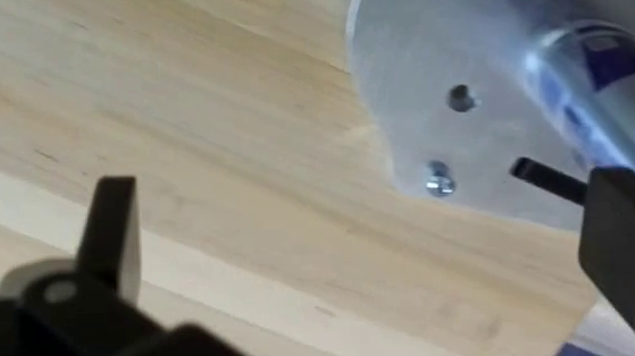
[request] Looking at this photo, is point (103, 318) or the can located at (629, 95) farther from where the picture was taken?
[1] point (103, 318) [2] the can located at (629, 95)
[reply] 2
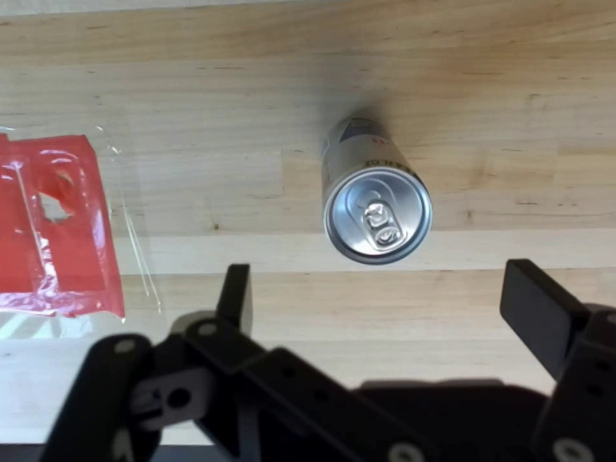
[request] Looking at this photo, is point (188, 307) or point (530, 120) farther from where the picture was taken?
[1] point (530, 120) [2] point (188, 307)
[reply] 2
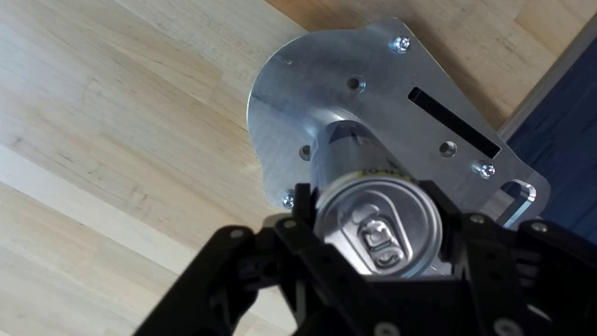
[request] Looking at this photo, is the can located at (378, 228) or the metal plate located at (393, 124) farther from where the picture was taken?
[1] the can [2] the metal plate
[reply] 2
